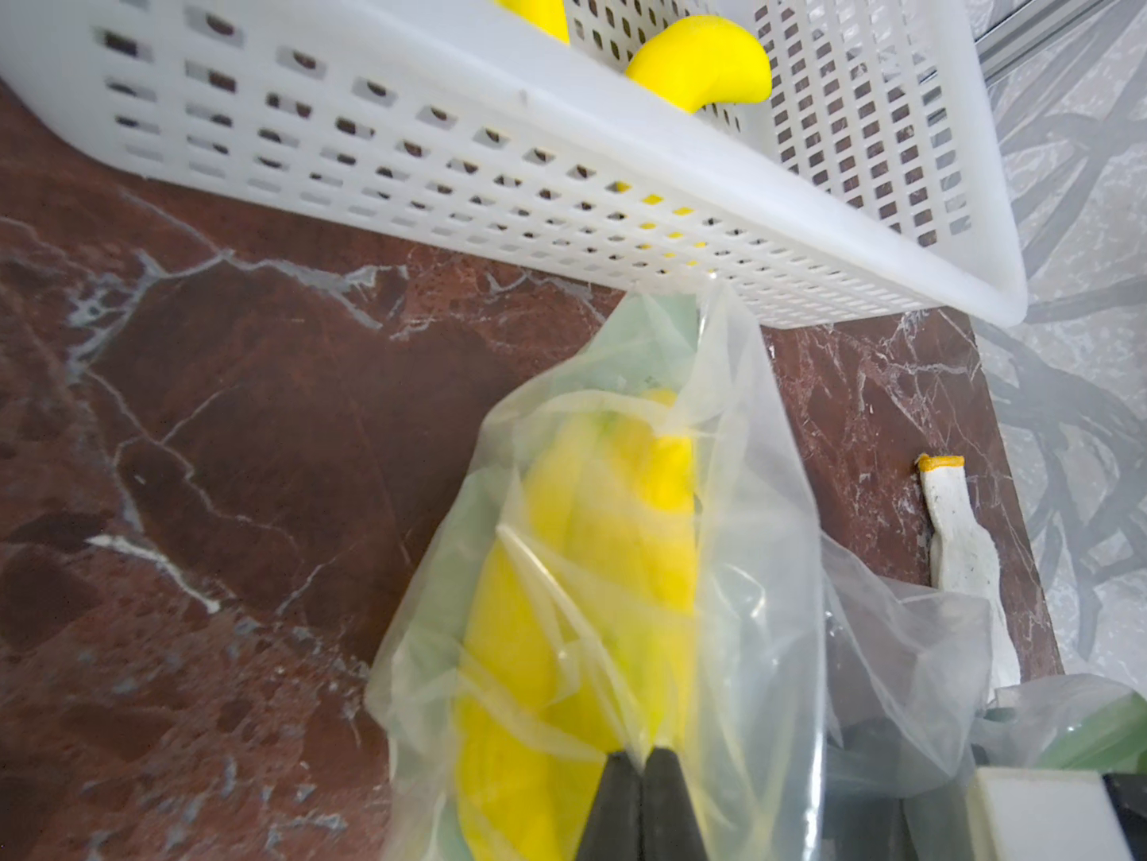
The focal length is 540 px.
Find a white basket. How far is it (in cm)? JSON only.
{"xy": [416, 121], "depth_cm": 10.0}
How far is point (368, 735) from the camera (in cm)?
13.8
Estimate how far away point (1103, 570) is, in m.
0.544
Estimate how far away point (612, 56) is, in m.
0.240
